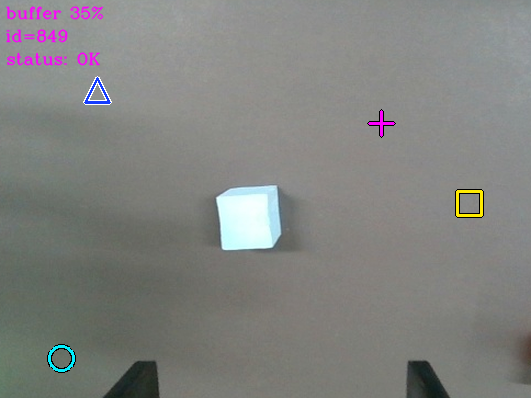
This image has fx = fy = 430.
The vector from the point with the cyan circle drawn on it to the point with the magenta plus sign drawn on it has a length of 22 inches.
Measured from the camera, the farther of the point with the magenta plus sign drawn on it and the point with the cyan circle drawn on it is the point with the cyan circle drawn on it.
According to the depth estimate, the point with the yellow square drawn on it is 19 inches from the camera.
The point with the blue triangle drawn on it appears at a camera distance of 21 inches.
